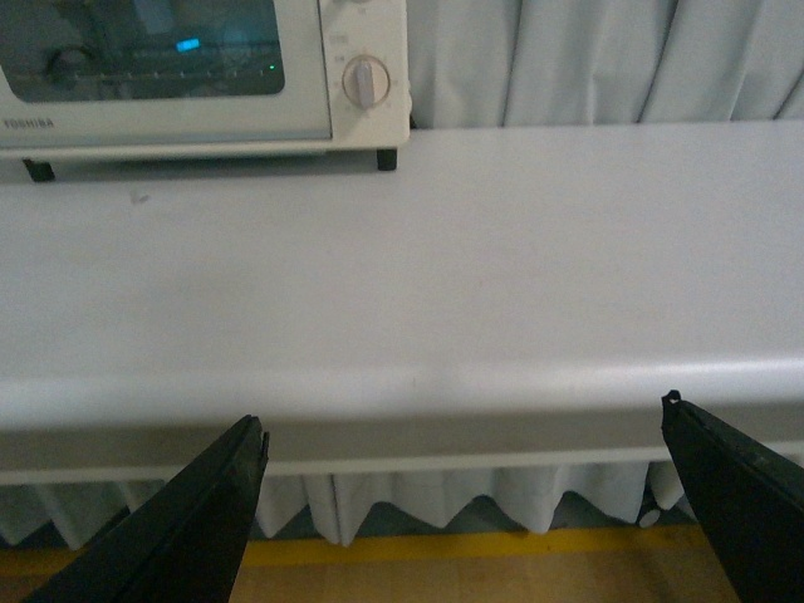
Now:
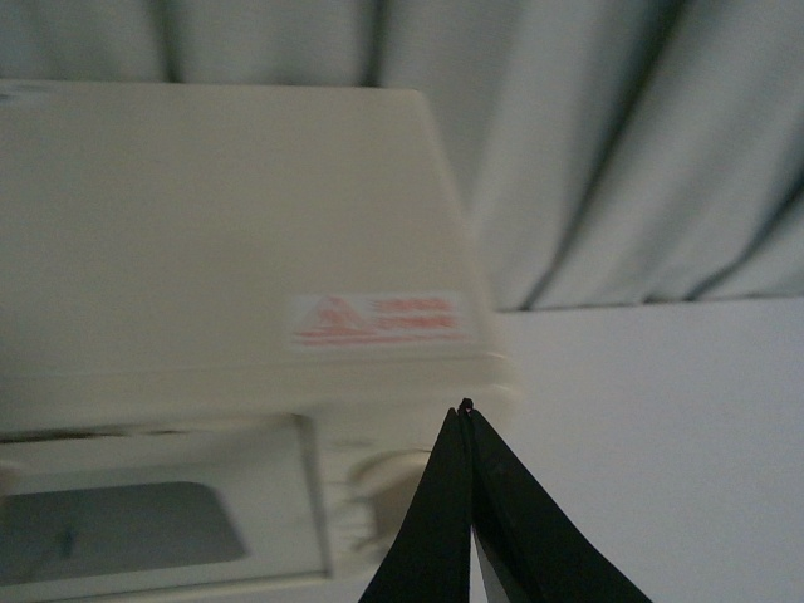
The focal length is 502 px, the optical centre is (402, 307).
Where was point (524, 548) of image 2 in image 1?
on the gripper
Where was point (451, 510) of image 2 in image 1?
on the gripper
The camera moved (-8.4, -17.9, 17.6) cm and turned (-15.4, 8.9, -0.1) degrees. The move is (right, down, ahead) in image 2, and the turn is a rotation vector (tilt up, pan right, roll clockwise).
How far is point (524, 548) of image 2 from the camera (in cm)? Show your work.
Same point in image 1: it moves with the camera, so can't triangulate
Estimated depth ≈ 6.4 cm
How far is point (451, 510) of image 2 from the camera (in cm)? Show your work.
Same point in image 1: it moves with the camera, so can't triangulate
Estimated depth ≈ 7.1 cm
